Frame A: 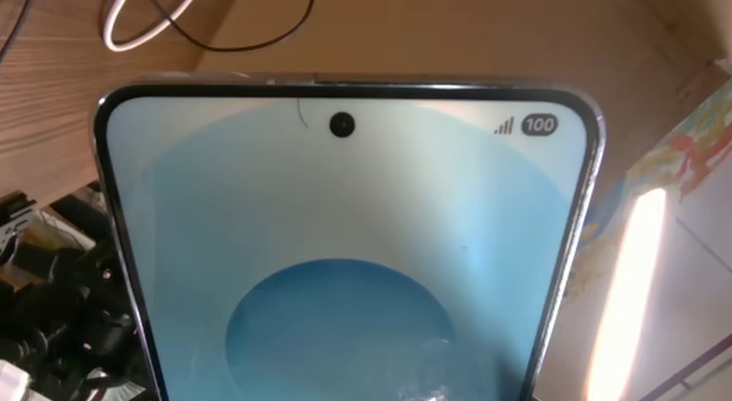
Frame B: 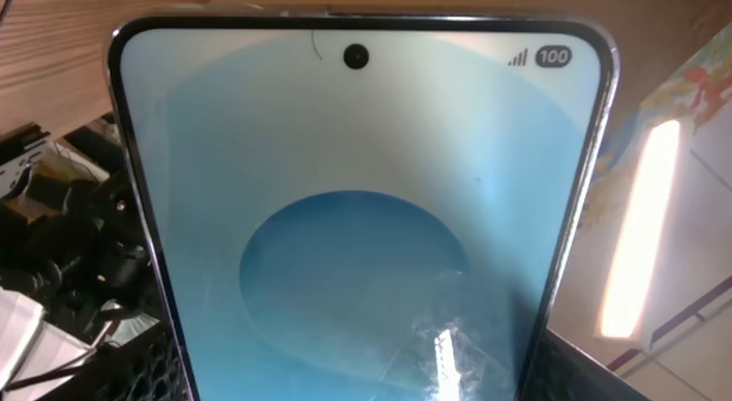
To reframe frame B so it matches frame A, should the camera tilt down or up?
up
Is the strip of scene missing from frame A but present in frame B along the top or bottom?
bottom
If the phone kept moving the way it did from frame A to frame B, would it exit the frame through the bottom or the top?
the top
